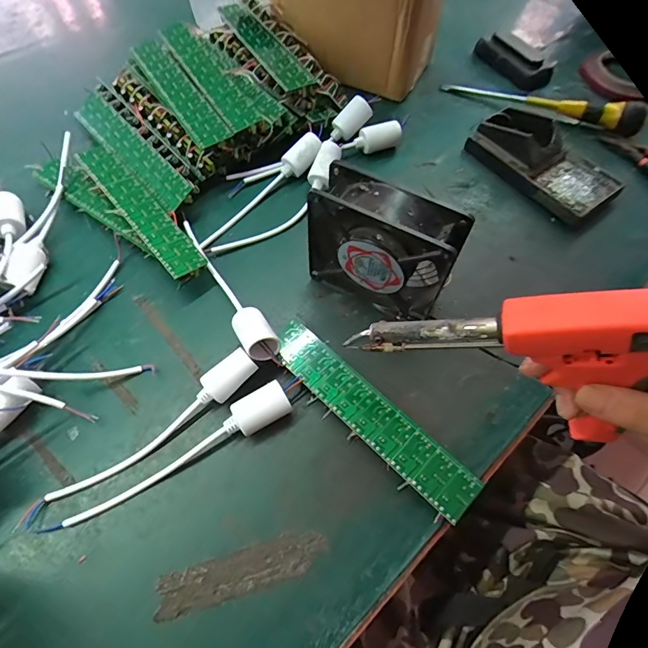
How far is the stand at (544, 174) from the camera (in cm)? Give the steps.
Opposite edges: (486, 118), (604, 208)
Actual span ≈ 16.4 cm
Apparent span = √((604 − 486)² + (208 − 118)²) = 148 px
Focal length ≈ 420 px
Distance from the camera = focal length × actual span ÷ apparent span = 420 × 16.4 ÷ 148 = 46.5 cm
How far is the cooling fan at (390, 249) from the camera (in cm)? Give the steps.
Opposite edges: (307, 199), (456, 261)
Actual span ≈ 13.9 cm
Apparent span = √((456 − 307)² + (261 − 199)²) = 161 px
Distance from the camera = focal length × actual span ÷ apparent span = 420 × 13.9 ÷ 161 = 36.3 cm
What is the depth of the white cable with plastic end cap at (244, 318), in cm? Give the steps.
Opposite edges: (183, 221), (281, 365)
Actual span ≈ 16.2 cm
Apparent span = √((281 − 183)² + (365 − 221)²) = 174 px
Distance from the camera = focal length × actual span ÷ apparent span = 420 × 16.2 ÷ 174 = 39.1 cm
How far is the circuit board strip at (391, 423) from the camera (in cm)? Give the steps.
Opposite edges: (280, 340), (468, 507)
Actual span ≈ 20.8 cm
Apparent span = √((468 − 280)² + (507 − 340)²) = 251 px
Distance from the camera = focal length × actual span ÷ apparent span = 420 × 20.8 ÷ 251 = 34.8 cm
